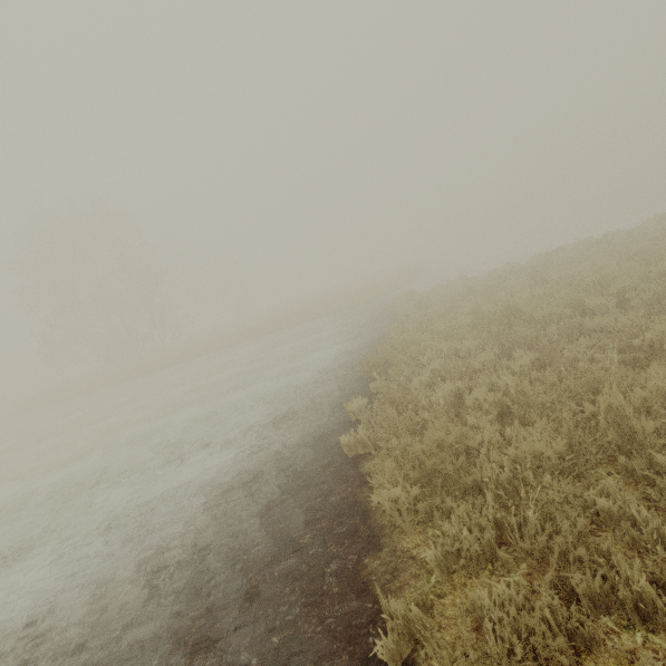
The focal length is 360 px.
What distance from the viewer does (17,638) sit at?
171 inches

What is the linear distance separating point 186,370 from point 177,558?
1888 centimetres

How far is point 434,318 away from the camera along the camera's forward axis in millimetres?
11869

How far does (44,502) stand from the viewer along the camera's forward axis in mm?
8582

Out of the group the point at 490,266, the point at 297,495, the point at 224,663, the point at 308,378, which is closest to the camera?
the point at 224,663

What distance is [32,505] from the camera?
8637mm

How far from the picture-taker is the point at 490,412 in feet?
16.6

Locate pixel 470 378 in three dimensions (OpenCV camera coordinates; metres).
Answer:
(2.59, 0.86, 6.71)

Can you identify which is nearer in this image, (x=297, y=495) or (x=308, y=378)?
(x=297, y=495)

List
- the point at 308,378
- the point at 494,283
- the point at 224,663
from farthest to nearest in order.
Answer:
the point at 494,283, the point at 308,378, the point at 224,663

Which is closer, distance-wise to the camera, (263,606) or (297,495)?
(263,606)

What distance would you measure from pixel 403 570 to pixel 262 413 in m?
6.45

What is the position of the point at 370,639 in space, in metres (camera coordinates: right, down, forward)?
(0.30, 2.40, 2.85)

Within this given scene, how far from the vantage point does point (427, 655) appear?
2.60 meters

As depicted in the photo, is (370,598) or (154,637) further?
(154,637)

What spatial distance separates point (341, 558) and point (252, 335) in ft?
78.1

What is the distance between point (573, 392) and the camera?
4.35 m

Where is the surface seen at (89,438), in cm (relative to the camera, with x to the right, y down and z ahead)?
(-904, 393, 1357)

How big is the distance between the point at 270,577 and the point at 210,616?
64cm

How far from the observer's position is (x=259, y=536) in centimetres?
456

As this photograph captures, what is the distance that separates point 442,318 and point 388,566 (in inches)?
347

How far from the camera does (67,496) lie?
839cm
